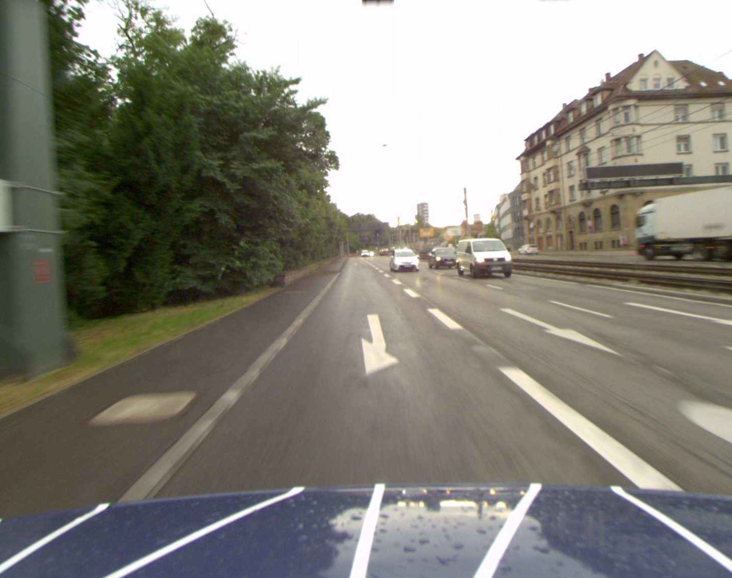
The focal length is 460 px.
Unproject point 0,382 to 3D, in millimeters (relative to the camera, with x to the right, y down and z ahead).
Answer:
(-4360, 1101, 5769)

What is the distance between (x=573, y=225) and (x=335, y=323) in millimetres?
56584

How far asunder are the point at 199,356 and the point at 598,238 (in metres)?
55.8

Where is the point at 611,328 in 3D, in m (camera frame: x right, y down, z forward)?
(4.91, 0.77, 9.12)

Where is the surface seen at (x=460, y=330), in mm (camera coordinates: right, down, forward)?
(1942, 835, 9482)

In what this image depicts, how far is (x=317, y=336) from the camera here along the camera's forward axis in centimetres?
931

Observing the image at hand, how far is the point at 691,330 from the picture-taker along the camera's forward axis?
28.0 feet

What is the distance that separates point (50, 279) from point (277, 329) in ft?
14.5

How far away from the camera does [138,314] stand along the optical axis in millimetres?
13899

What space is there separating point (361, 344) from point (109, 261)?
8.15 metres

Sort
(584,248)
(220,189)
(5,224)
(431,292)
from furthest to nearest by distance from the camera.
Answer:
(584,248), (431,292), (220,189), (5,224)

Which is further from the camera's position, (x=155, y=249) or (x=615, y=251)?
(x=615, y=251)

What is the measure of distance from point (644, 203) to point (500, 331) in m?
47.3

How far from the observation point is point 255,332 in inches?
386

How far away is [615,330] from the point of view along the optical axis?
8899 mm

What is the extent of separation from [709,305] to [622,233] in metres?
43.2

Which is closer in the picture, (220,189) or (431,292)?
(220,189)

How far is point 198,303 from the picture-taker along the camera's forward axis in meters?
16.1

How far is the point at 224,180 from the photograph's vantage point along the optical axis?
15435 millimetres

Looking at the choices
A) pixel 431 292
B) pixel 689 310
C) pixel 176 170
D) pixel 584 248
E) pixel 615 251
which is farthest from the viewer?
pixel 584 248

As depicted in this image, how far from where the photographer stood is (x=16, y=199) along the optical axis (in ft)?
19.2

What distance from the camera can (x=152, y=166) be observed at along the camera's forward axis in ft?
38.4

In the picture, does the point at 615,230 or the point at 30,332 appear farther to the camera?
the point at 615,230
